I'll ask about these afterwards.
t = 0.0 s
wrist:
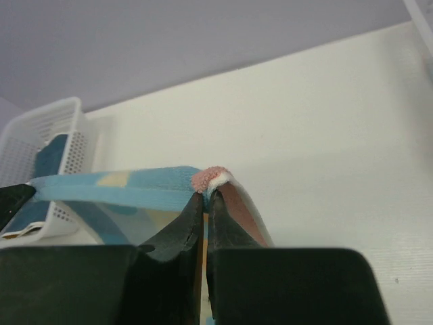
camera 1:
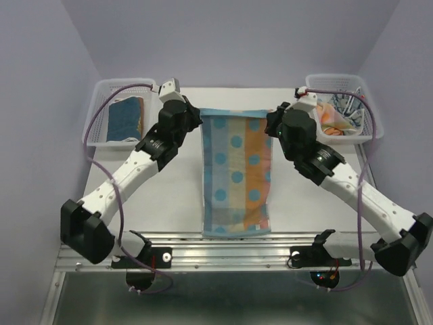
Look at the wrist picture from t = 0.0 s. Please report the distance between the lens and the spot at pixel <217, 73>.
64.6 cm or so.

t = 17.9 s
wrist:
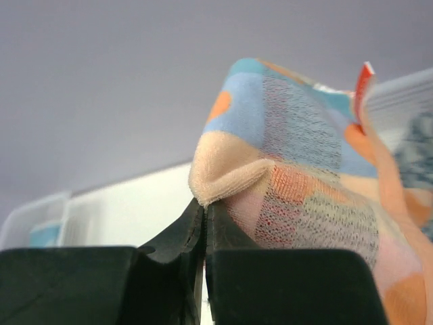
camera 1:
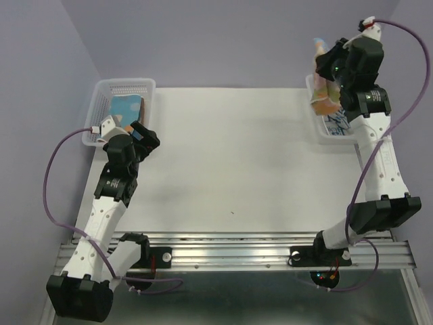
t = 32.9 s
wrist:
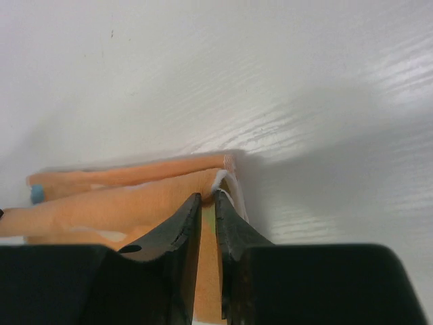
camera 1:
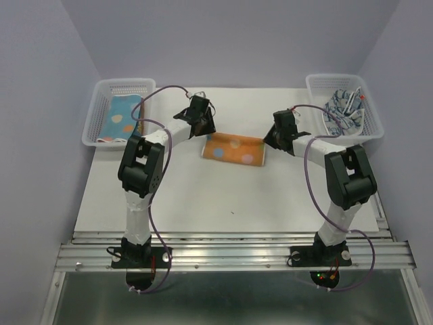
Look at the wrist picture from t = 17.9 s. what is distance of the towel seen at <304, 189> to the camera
It's 14.3 cm away.

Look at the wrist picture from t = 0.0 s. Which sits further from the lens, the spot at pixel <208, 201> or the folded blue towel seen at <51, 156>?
I think the folded blue towel seen at <51, 156>.

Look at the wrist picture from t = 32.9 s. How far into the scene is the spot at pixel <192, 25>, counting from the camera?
It's roughly 17.9 cm from the lens.

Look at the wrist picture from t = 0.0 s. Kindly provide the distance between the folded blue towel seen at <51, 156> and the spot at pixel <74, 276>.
They're about 78.4 cm apart.

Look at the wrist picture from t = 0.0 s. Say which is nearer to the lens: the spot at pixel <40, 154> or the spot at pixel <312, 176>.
The spot at pixel <312, 176>, it seems.

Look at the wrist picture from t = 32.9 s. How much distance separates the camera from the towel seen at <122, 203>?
Roughly 19.7 cm from the viewpoint.

